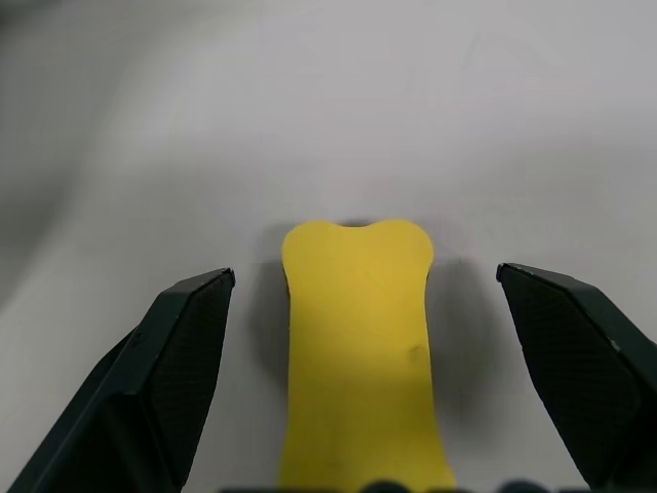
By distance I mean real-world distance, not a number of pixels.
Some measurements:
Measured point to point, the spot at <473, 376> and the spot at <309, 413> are four centimetres apart.
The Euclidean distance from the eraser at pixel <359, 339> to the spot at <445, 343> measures three centimetres.
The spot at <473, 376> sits ten centimetres from the camera.
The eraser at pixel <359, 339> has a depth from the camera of nine centimetres.
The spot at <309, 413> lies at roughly eight centimetres from the camera.
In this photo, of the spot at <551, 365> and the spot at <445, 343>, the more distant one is the spot at <445, 343>.
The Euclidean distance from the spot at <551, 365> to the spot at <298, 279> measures six centimetres.
